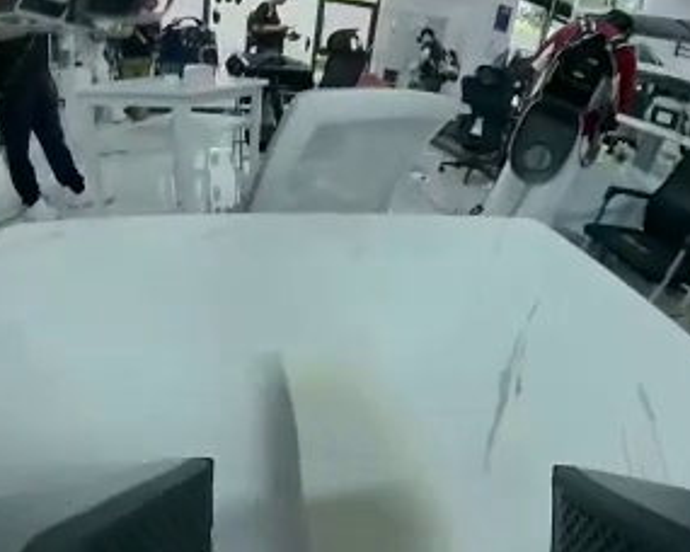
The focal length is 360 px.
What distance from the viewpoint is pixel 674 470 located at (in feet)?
0.55

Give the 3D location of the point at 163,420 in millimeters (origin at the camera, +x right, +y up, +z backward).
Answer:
(-100, -78, -182)

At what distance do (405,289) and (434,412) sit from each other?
13.0cm

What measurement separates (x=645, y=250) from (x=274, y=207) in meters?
1.74

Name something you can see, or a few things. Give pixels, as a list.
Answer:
- case [383, 519]

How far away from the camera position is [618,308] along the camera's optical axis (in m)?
0.33

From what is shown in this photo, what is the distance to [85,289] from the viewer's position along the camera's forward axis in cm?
26.3

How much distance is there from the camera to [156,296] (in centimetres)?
26.8

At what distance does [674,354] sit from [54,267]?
22.88 inches

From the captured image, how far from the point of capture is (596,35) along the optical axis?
138.2 cm

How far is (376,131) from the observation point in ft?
1.65

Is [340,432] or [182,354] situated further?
[182,354]

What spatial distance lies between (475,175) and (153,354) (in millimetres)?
4035

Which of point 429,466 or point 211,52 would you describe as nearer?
point 429,466

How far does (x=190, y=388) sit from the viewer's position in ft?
0.67

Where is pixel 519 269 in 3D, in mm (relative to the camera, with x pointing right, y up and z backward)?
(190, 8, -371)

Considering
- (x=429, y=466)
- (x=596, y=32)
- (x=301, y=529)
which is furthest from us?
(x=596, y=32)

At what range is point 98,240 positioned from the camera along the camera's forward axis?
322 mm
